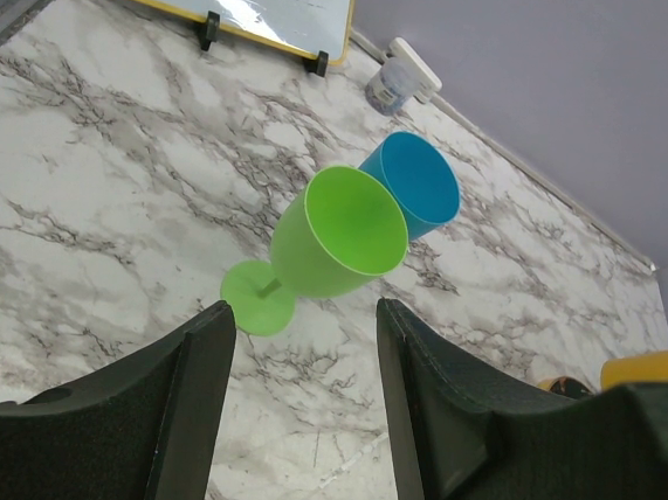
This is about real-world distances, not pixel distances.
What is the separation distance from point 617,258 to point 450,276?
1.648 ft

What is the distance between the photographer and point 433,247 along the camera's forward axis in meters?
0.602

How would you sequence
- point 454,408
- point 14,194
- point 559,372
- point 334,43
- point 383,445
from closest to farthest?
point 454,408 < point 14,194 < point 383,445 < point 334,43 < point 559,372

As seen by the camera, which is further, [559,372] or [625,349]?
[625,349]

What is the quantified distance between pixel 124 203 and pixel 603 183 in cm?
83.9

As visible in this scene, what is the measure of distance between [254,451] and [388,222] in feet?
0.709

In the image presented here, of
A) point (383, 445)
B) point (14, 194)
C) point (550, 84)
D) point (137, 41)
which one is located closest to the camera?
point (14, 194)

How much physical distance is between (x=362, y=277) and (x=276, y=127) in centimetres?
29.9

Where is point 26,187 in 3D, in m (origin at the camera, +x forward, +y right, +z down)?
(0.358, -0.245, -0.050)

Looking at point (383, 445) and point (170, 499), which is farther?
point (383, 445)

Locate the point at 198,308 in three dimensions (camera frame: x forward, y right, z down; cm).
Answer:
(39.5, -11.8, 5.1)

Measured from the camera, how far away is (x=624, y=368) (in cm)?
42.8

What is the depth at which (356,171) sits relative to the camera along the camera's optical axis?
0.326 metres

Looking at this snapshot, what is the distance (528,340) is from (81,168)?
1.891ft

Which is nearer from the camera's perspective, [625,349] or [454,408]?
[454,408]

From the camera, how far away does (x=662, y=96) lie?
27.86 inches

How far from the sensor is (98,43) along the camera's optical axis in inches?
17.66

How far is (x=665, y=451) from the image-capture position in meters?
0.031

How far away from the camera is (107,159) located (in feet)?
1.326

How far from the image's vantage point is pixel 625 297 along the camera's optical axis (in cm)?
84.7

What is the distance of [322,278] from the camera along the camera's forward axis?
304 millimetres

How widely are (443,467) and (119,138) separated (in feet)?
1.422

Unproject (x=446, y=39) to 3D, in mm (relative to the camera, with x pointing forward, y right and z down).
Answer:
(706, 173, -325)
